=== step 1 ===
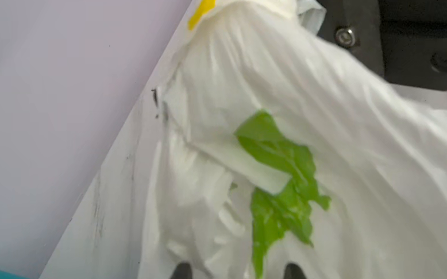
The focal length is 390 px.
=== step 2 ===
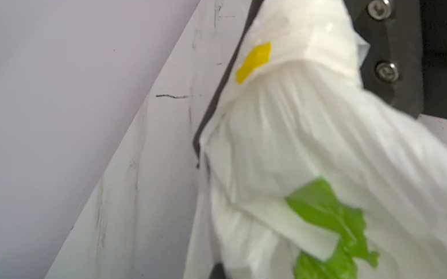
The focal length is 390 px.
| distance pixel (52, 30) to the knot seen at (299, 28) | 21.4 in |
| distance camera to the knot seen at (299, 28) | 2.9 in |
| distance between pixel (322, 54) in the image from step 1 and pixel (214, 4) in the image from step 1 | 1.0 in |
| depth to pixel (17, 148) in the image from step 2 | 20.7 in |
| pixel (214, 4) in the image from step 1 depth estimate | 3.1 in |
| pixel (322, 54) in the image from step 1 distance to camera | 2.9 in |
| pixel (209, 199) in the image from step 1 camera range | 3.6 in |
